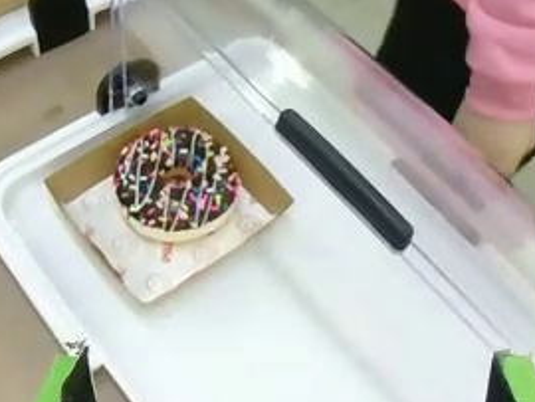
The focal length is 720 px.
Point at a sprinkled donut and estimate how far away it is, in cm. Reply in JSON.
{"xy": [177, 185], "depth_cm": 52.5}
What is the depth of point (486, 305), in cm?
32.6
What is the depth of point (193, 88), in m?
0.608
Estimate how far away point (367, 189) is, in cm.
34.9
